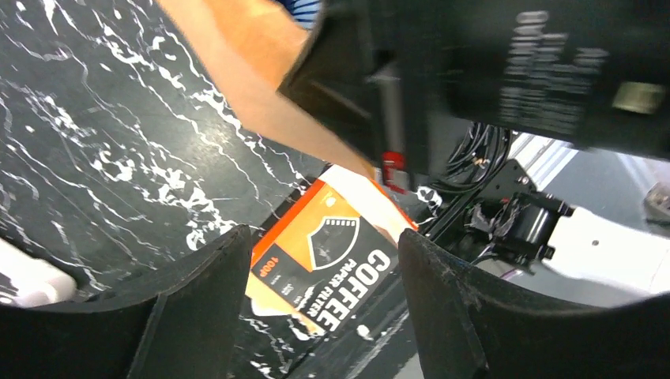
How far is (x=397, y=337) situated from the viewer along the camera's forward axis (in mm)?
480

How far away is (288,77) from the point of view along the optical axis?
0.15 meters

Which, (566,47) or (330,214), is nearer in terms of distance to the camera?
(566,47)

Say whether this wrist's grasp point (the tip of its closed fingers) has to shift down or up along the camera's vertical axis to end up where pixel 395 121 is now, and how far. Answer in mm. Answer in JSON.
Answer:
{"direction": "up", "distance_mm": 40}

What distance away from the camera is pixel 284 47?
15.3cm

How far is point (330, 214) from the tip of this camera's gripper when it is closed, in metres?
0.24

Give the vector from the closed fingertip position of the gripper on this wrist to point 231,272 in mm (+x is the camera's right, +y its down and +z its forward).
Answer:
(-32, 10, -30)

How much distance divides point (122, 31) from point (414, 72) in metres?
0.41

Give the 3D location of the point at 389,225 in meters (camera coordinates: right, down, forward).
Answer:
(0.072, 0.039, 0.405)

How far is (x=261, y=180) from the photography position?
421 mm

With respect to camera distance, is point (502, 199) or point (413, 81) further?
point (502, 199)

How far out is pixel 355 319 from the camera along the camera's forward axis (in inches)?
18.41

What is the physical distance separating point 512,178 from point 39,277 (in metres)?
0.59

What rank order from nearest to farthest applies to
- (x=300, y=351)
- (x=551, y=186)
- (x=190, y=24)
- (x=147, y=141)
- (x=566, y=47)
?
1. (x=566, y=47)
2. (x=190, y=24)
3. (x=147, y=141)
4. (x=300, y=351)
5. (x=551, y=186)

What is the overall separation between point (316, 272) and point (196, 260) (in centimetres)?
29.7

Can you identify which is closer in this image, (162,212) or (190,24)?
(190,24)

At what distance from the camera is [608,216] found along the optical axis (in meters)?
0.55

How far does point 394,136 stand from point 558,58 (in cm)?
4.8

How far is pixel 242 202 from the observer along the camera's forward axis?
418 mm

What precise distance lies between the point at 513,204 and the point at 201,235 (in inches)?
14.40

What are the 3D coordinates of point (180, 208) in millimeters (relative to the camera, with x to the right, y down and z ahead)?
(-175, 18, 403)

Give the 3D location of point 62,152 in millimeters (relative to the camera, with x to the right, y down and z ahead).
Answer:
(-292, -44, 371)

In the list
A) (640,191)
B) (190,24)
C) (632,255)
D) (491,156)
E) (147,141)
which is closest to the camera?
(190,24)

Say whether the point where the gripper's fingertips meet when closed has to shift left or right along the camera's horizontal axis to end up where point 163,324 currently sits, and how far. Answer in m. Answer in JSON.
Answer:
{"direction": "left", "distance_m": 0.032}

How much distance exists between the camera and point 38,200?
1.211 ft

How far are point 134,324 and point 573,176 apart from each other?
62.7 centimetres

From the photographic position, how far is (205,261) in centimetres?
9.9
